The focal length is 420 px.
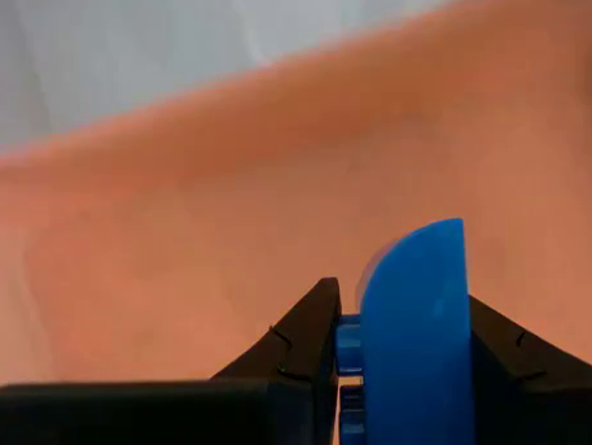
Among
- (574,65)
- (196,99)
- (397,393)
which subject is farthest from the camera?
(196,99)

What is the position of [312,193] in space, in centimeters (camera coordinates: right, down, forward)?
(0.7, -1.1, 15.8)

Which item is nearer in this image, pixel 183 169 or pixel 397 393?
pixel 397 393

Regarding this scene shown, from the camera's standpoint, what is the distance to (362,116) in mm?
151

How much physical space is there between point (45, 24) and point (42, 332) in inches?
5.07

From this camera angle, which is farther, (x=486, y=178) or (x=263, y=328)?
(x=263, y=328)

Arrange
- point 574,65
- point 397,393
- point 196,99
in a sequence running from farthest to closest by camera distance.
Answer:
point 196,99 > point 574,65 > point 397,393

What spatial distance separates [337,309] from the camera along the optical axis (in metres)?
0.085

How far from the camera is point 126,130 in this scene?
0.174m

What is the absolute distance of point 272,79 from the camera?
0.158 metres

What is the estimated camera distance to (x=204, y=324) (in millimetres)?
174

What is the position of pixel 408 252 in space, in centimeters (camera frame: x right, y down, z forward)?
(2.0, 0.5, 7.4)

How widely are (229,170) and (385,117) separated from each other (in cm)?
6.3

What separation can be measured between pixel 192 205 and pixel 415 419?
0.126 metres

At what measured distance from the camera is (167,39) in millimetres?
167

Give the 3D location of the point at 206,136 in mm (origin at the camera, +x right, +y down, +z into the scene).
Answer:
(-34, -33, 166)

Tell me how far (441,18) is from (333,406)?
0.434ft

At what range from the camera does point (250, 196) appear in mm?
165

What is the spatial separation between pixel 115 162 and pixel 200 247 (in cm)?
4.9

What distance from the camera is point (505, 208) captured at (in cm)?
14.1

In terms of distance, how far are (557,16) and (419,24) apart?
4.6 cm

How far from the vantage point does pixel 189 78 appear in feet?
0.544

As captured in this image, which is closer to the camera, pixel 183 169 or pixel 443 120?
pixel 443 120
